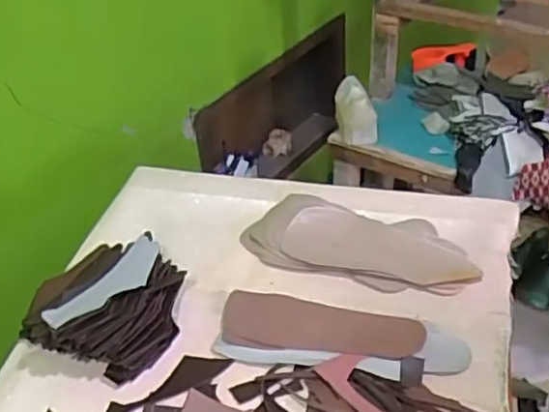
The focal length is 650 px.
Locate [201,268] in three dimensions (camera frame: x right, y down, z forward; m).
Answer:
(-0.101, 0.086, 0.907)

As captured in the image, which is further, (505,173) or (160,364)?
(505,173)

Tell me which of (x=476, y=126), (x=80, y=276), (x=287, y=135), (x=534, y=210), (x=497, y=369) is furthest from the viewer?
(x=287, y=135)

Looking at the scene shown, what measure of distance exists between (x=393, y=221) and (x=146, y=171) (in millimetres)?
412

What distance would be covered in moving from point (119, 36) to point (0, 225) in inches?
30.30

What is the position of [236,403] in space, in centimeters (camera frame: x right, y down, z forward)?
(-4.3, 22.5, 74.5)

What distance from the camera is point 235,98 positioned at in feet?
5.557

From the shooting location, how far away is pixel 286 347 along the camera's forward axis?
784mm

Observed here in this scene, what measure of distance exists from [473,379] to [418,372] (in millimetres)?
61

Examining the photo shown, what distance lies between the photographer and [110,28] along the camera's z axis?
67.67 inches

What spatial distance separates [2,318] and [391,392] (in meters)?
0.805

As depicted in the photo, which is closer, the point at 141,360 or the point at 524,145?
the point at 141,360

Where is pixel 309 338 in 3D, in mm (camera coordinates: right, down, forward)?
(43, 159, 792)

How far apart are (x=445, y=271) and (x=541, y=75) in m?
0.696

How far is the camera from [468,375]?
75.0cm

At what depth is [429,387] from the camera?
0.741 m

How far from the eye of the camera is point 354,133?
129.0cm

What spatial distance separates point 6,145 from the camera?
3.592 feet

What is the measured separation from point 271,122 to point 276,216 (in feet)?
3.232

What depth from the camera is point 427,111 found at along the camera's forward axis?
1362mm

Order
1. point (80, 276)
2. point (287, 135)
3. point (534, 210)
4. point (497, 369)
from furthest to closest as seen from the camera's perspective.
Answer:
point (287, 135) > point (534, 210) > point (80, 276) > point (497, 369)

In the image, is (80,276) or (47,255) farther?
(47,255)

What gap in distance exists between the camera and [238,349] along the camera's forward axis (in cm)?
78.8
